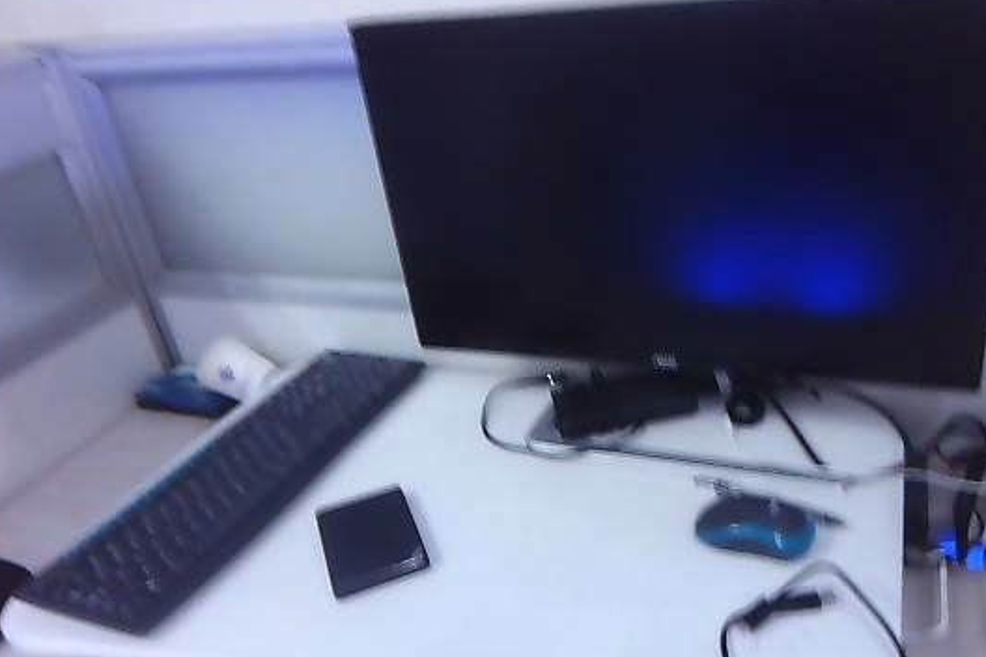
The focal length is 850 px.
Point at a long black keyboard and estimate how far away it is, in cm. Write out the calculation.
Pixel: (226, 486)
Edge pixels: (77, 617), (401, 358)
Apparent size = √((401 - 77)² + (617 - 358)²) = 415 px
True size ≈ 43.1 cm
Depth = focal length × true size / apparent size = 850 × 43.1 / 415 = 88.3 cm
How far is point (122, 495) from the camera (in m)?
0.94
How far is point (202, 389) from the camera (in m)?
1.08
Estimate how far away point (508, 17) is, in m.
0.69
